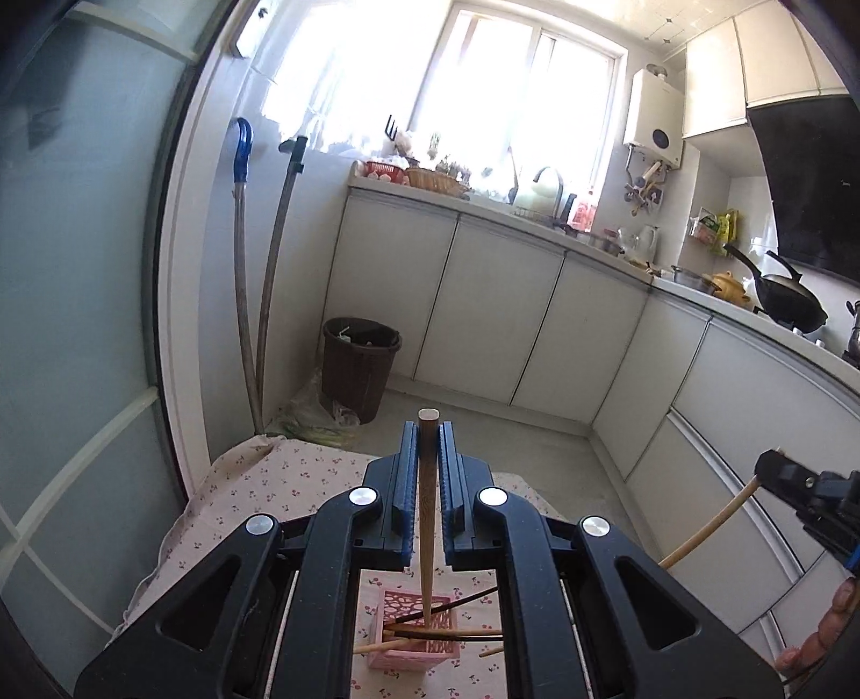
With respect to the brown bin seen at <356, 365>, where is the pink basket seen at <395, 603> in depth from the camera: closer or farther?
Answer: closer
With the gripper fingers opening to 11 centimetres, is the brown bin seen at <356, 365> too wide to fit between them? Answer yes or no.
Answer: yes
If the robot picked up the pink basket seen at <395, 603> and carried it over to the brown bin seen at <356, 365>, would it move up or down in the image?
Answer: up
